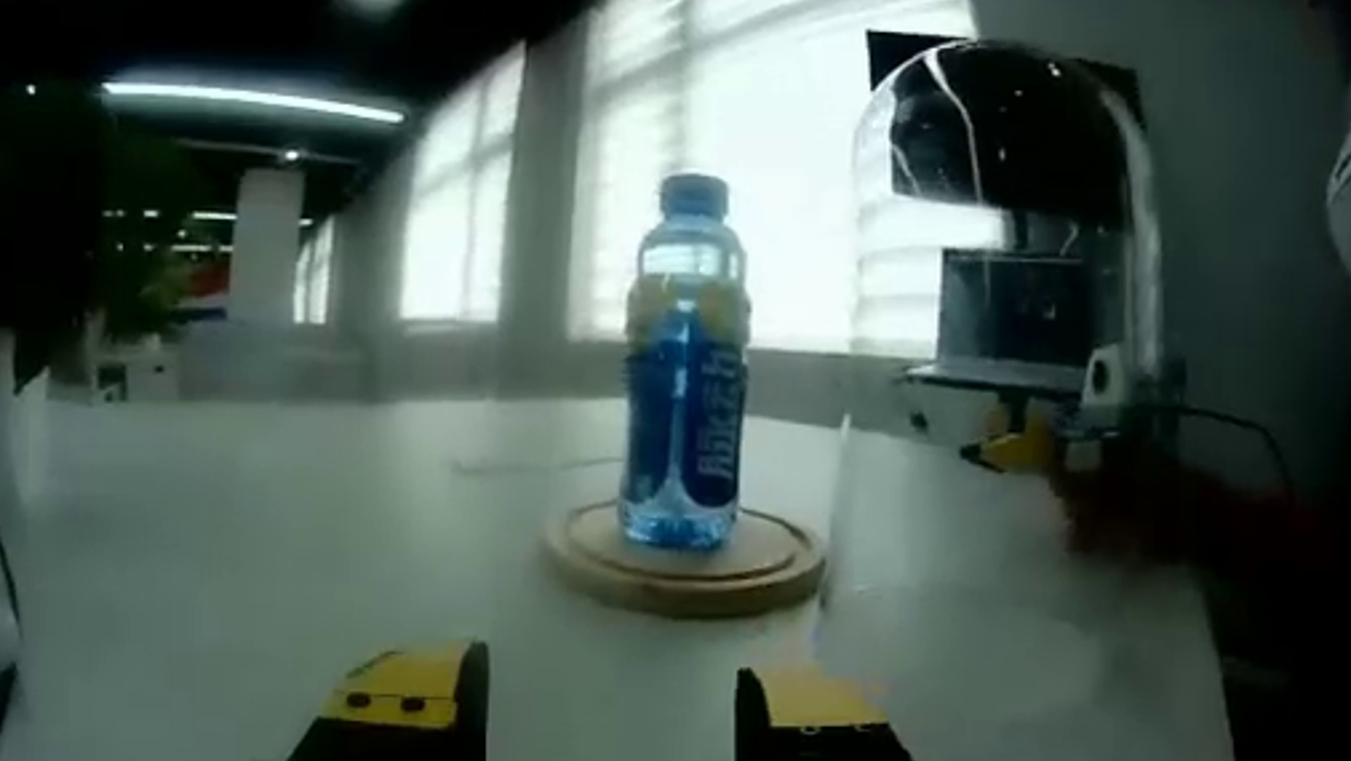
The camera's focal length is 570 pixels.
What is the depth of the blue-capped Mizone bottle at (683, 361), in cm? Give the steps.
Real size: about 6.3 cm
Edge pixels: (628, 359), (743, 364)
Size in the image = sqrt((743 - 628)^2 + (364 - 359)^2) = 115 px
Depth = focal length * real size / size in the image = 570 * 6.3 / 115 = 31.2 cm
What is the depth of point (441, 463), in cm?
58.6
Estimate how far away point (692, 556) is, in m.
0.300
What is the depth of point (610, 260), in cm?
237.7
